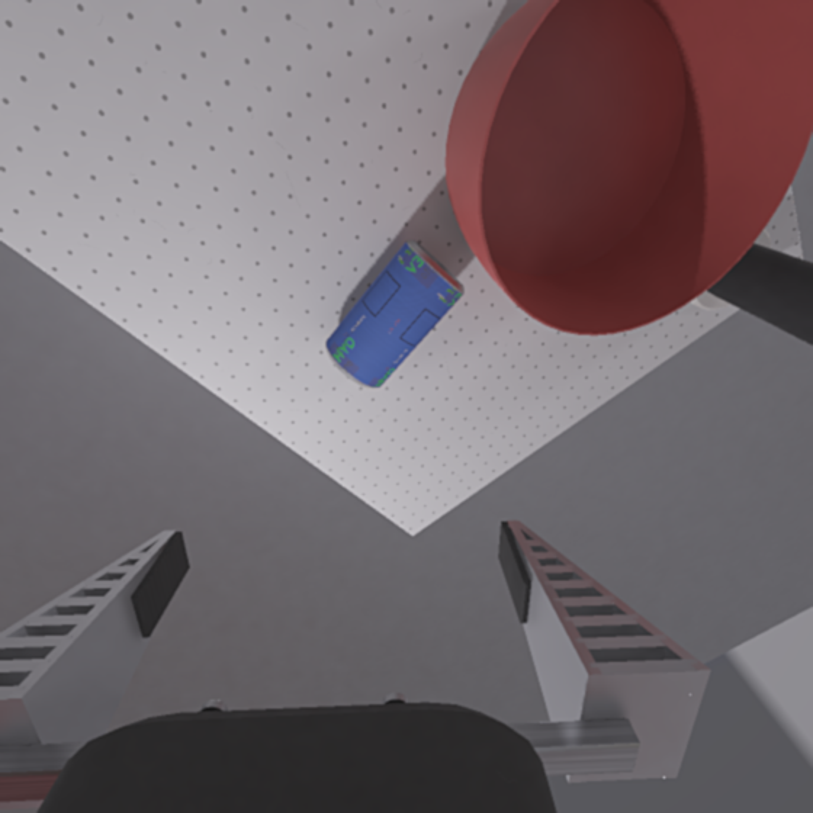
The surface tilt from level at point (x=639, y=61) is 0°.
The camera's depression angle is 54°.
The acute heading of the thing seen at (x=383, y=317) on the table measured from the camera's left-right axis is 48°.
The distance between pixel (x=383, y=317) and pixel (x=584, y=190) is 21.5 centimeters.
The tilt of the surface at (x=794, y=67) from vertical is 2°.
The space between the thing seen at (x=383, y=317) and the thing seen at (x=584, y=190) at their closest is 2.3 centimeters.
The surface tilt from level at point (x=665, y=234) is 82°.
